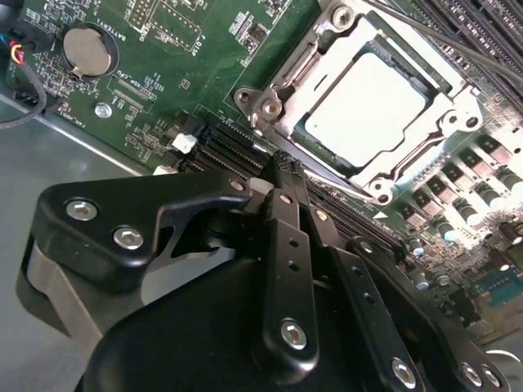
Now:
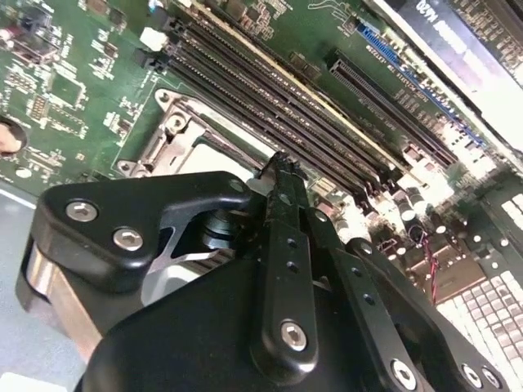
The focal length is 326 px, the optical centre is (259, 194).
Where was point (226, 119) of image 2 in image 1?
[401, 19]
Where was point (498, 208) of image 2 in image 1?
out of view
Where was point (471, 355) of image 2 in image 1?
on the gripper
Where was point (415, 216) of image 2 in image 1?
out of view
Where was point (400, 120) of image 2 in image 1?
out of view
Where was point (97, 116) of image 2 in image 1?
[223, 18]
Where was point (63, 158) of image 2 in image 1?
[160, 88]
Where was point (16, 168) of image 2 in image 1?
[94, 104]
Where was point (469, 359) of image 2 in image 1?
on the gripper
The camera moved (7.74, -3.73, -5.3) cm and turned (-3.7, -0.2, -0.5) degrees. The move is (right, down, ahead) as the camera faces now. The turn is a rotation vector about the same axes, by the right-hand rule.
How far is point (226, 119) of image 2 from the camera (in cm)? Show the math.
In image 1: (401, 19)
Lens distortion: small
Without the rotation = (401, 19) rotated by (3.7, 0.2, 0.5) degrees = (409, -8)
Disparity in x = 409 − 226 = 183 px
Pixels from centre = 409 − 259 = 150 px
Depth = (focal length × move right − pixels from centre × move ahead) / disparity = (326 × 7.74 − 150 × (-5.3)) / 183 = (2523.24 − (-795)) / 183 = 3318.24 / 183 = 18.1 cm
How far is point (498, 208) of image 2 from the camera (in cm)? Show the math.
In image 1: out of view, so can't triangulate
Depth ≈ 18.9 cm
